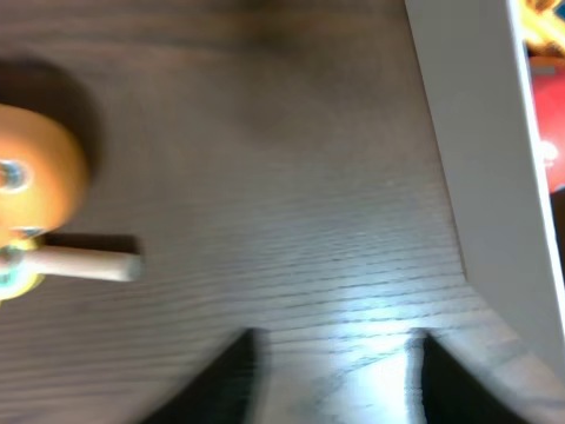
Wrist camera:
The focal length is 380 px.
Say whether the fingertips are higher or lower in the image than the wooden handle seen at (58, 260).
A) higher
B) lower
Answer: B
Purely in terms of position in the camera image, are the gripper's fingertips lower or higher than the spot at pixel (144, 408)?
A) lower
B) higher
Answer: B
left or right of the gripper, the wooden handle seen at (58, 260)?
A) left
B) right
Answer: A
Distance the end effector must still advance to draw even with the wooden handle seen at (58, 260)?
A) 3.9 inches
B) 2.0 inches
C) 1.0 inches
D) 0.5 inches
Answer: A
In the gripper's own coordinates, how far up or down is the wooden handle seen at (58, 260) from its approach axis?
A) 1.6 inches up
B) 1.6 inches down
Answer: B
